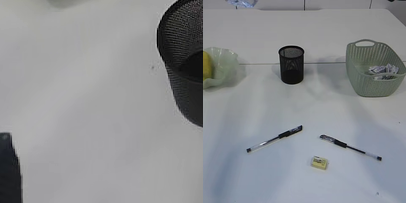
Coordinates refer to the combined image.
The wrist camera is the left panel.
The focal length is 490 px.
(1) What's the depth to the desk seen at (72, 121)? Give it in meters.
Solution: Around 0.487 m.
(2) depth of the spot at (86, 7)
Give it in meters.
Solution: Around 0.538 m.
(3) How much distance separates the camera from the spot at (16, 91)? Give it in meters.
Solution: Around 0.517 m.
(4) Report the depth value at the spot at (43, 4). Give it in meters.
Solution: Around 0.556 m.
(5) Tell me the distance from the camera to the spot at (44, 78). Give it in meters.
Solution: Around 0.515 m.
